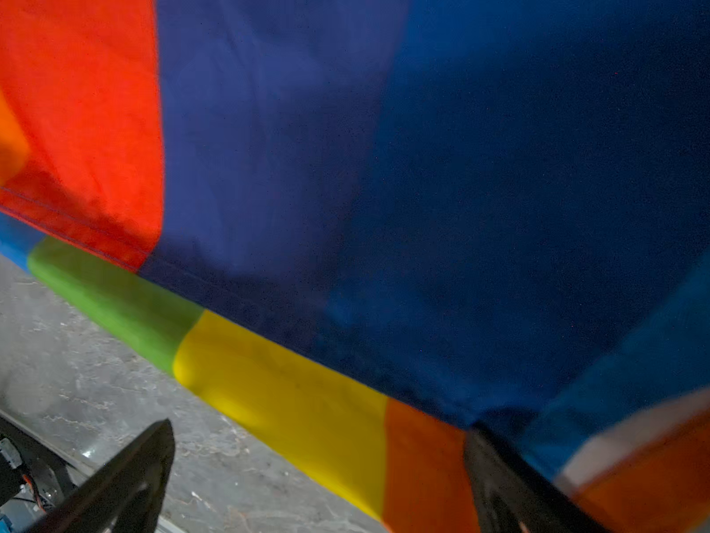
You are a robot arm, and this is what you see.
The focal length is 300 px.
Pixel <423, 269> and pixel <90, 243> differ in depth, and the closer of them is pixel <423, 269>.
From where the picture was taken, pixel <516, 455> is about 85 millimeters away.
Seen from the camera, pixel <644, 248> lies at a depth of 73 millimeters.
